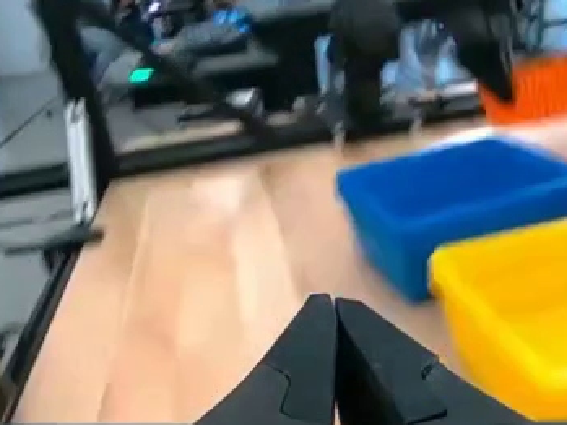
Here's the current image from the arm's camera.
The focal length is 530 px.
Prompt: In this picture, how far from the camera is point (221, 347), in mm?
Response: 356 millimetres

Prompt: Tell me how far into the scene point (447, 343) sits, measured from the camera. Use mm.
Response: 329 millimetres

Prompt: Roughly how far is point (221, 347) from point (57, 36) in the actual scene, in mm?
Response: 444 millimetres

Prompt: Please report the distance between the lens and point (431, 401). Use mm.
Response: 63 millimetres

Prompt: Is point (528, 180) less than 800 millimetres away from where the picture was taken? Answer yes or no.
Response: yes

